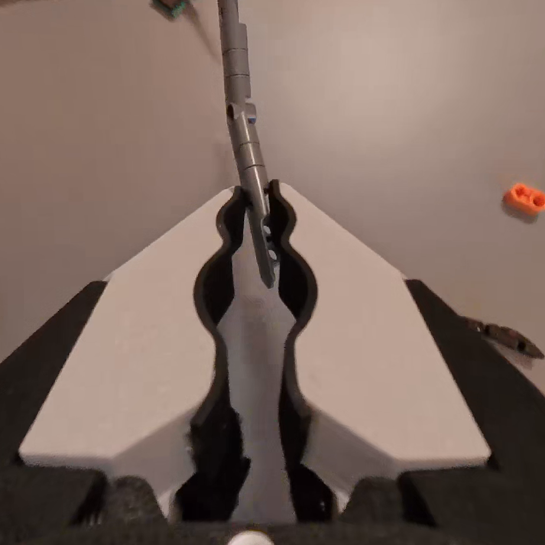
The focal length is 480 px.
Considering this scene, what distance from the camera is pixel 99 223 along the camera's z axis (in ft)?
0.694

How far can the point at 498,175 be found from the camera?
206 mm

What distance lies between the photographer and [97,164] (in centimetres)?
21.4

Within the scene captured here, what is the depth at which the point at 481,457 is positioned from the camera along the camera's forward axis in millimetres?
67

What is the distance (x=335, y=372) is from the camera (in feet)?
0.254

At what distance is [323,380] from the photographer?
76mm

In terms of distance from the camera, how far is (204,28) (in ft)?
0.712

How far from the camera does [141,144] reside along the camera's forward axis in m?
0.214

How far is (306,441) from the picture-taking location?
76 mm
